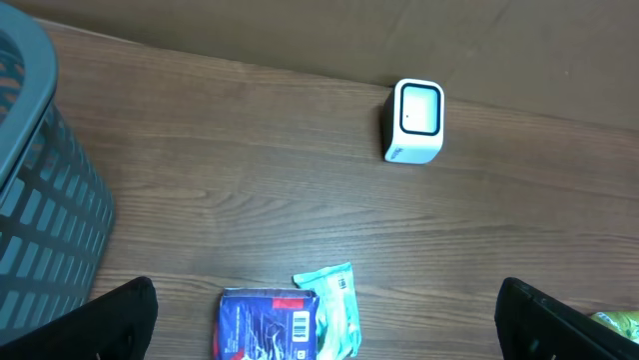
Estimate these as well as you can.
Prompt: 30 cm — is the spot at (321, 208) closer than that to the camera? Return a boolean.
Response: False

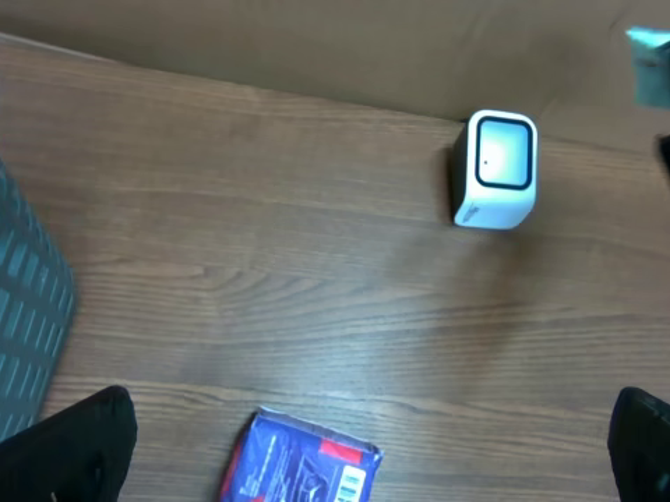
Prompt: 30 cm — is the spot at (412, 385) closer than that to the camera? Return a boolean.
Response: False

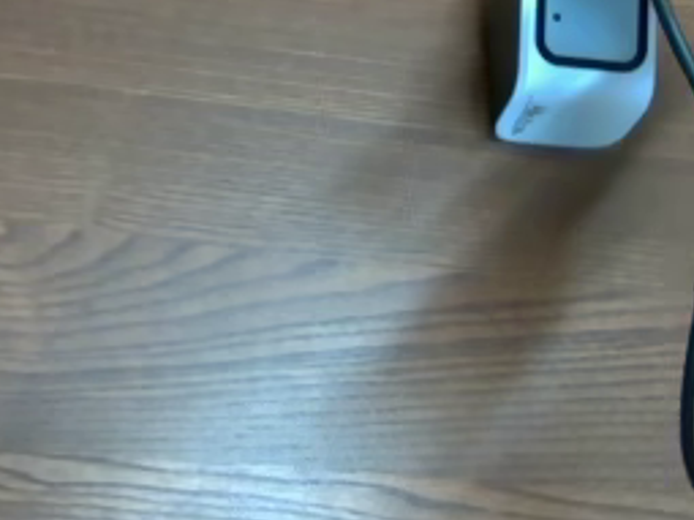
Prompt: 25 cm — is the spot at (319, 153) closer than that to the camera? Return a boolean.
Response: False

